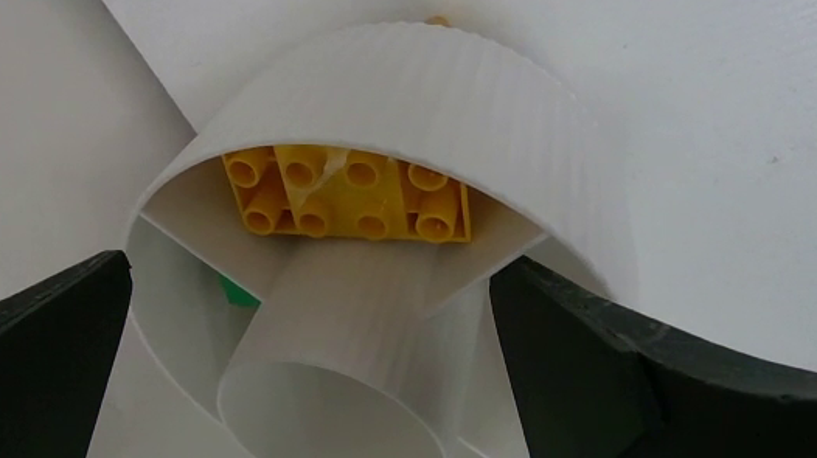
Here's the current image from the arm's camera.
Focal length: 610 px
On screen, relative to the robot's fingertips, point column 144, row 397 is lower.
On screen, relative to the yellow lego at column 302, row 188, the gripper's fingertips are lower.
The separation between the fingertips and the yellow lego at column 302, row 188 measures 2 cm.
